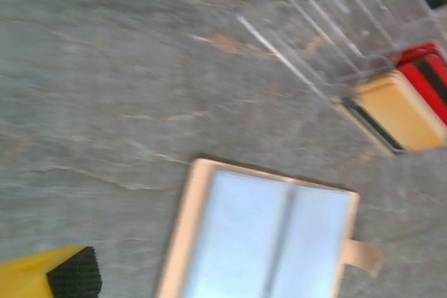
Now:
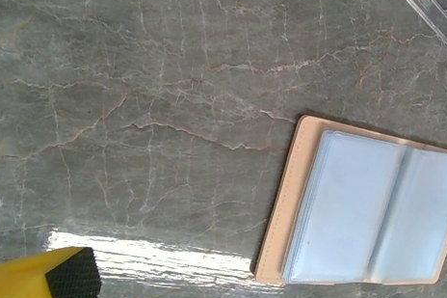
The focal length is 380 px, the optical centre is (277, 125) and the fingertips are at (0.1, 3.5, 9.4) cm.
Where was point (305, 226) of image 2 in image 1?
[201, 259]
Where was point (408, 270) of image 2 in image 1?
out of view
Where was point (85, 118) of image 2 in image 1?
out of view
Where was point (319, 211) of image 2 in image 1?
[213, 245]
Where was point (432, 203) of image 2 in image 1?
[319, 234]
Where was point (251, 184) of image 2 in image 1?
[150, 222]
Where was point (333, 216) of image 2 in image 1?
[227, 249]
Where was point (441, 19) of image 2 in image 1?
[314, 78]
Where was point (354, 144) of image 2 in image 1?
[244, 182]
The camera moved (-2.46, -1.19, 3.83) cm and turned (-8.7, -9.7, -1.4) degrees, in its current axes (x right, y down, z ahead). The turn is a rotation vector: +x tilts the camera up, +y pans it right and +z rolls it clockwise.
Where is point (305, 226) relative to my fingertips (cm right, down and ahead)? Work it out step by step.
In image 1: (201, 259)
Lens distortion: small
With the camera's turn undone = (201, 259) rotated by (8.7, 9.7, 1.4) degrees = (266, 194)
Parallax in x = 266 - 305 = -39 px
Pixels from centre = 266 - 277 = -11 px
Depth = (focal length · move right - pixels from centre · move ahead) / parallax = (380 · (-2.46) - (-11) · 3.83) / (-39) = (-934.8 - (-42.13)) / (-39) = -892.67 / (-39) = 22.9 cm
Right of the camera = (x - centre x) · depth / focal length = (305 - 277) · 22.9 / 380 = 1.7 cm
Down from the camera = (y - centre y) · depth / focal length = (226 - 125) · 22.9 / 380 = 6.1 cm
Offset = (right, down, depth) - fingertips = (1.7, 6.1, 22.9) - (0.1, 3.5, 9.4) = (1.6, 2.6, 13.5) cm
Between the fingers? no
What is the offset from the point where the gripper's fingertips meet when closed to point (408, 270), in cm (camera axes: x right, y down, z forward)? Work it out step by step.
In image 1: out of view, so can't triangulate
Depth ≈ 27.3 cm
Right of the camera = (x - centre x) · depth / focal length = (408 - 277) · 27.3 / 380 = 9.4 cm
Down from the camera = (y - centre y) · depth / focal length = (270 - 125) · 27.3 / 380 = 10.4 cm
Offset = (right, down, depth) - fingertips = (9.4, 10.4, 27.3) - (0.1, 3.5, 9.4) = (9.3, 6.9, 17.9) cm
Between the fingers? no
